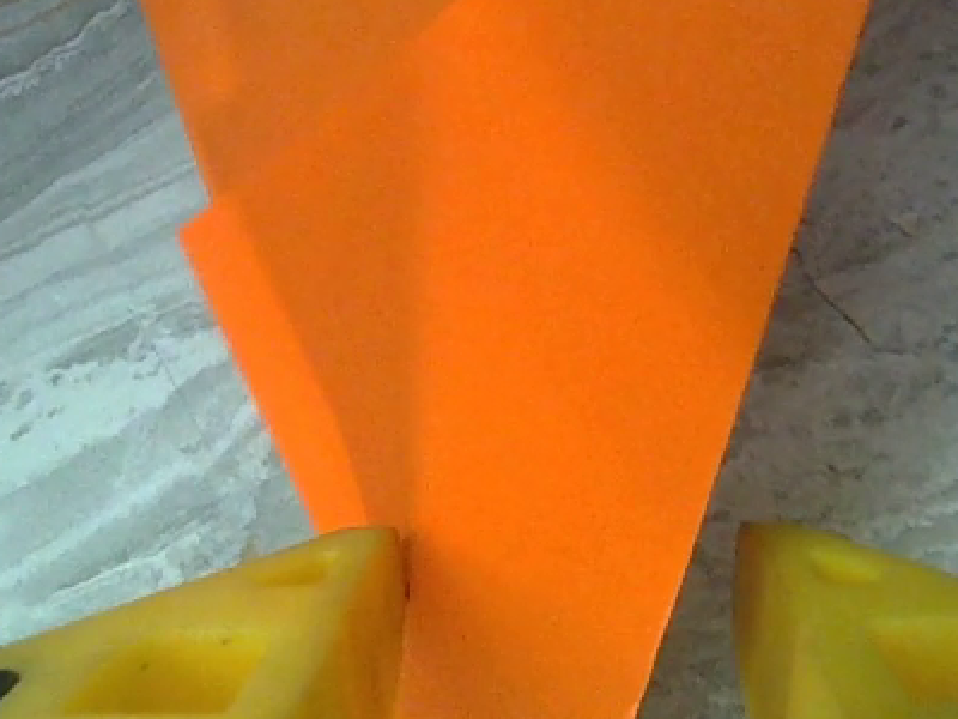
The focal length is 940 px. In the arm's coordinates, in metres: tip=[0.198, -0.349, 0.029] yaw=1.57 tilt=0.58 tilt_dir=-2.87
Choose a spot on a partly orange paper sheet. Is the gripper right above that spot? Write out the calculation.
Partly orange paper sheet: at (468, 348)
Going straight down, the gripper lands at: (564, 577)
Error right in the image: about -0.009 m
Error up in the image: about 0.022 m
Image right, in the arm's axes = (cos(yaw), sin(yaw)) = (cos(1.57), sin(1.57)) = (0.001, 1.000)
Image up, in the arm's axes = (-sin(yaw), cos(yaw)) = (-1.000, 0.001)
Move = error right * image right + error up * image up = -0.009 * (0.001, 1.000) + 0.022 * (-1.000, 0.001) = (-0.022, -0.009) m
New position = tip + move = (0.198, -0.349) + (-0.022, -0.009) = (0.176, -0.358) m
Distance to move = sqrt((-0.022)^2 + (-0.009)^2) = 0.024 m
Lined up (within 0.02 m)? 0.024 >= 0.02, so no
